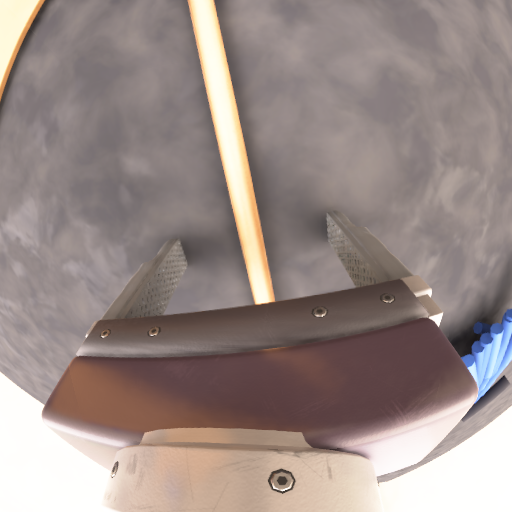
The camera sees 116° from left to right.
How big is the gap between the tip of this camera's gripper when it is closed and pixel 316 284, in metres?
0.065

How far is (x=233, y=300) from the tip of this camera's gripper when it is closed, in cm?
5.9

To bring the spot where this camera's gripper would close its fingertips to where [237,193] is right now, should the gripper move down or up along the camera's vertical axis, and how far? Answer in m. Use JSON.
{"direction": "up", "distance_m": 0.027}

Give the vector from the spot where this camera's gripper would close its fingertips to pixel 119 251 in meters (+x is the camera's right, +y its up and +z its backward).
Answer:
(-0.113, -0.008, -0.005)

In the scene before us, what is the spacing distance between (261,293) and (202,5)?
205 millimetres

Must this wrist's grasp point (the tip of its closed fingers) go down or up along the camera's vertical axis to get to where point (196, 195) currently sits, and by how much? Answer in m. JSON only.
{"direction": "up", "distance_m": 0.030}

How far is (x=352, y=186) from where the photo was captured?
0.166 meters

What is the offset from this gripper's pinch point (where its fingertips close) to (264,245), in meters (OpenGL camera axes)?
(0.008, -0.004, -0.002)

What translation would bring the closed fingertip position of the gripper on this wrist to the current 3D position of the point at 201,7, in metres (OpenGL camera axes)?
(-0.031, 0.138, 0.088)

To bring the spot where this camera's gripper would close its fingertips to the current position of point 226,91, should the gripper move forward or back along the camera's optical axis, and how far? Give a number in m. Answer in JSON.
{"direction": "back", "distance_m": 0.059}

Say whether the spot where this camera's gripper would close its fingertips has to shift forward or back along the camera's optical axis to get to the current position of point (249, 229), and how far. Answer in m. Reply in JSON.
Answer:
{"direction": "back", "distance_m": 0.020}

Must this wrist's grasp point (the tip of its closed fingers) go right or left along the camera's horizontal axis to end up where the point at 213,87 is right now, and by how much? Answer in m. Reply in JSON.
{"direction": "left", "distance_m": 0.023}

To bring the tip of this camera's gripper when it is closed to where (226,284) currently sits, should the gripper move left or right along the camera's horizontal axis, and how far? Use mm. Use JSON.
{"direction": "left", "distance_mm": 22}

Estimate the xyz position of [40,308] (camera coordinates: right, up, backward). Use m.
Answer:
(-0.265, -0.065, -0.227)

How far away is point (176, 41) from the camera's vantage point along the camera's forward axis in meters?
0.119

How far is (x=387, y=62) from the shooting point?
4.81 inches

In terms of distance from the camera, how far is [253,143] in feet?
0.506

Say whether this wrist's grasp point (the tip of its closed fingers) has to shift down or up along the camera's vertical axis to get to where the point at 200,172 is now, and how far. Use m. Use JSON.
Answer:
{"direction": "up", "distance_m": 0.045}
